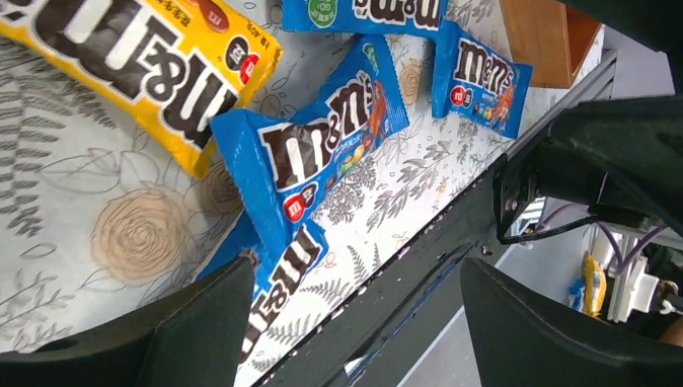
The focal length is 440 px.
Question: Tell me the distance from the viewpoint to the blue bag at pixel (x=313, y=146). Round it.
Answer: It's roughly 19 cm from the lens.

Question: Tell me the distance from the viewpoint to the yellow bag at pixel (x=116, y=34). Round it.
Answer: It's roughly 13 cm from the lens.

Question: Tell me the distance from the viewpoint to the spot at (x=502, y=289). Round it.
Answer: It's roughly 11 cm from the lens.

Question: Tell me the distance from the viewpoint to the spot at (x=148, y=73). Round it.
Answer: It's roughly 14 cm from the lens.

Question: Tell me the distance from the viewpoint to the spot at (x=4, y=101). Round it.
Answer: It's roughly 14 cm from the lens.

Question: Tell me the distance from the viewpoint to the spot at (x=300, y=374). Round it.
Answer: It's roughly 27 cm from the lens.

